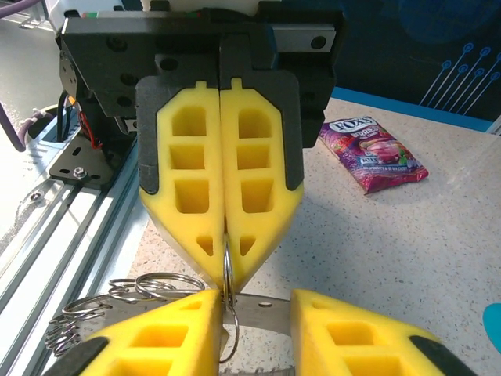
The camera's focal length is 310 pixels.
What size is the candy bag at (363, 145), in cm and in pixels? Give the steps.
Real size ≈ 14.3 cm
Edges: (340, 120), (399, 184)
Size in the image = sqrt((399 - 340)^2 + (184 - 120)^2) = 87 px
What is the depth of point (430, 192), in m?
0.472
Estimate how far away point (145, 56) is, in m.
0.109
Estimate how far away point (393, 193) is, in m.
0.452
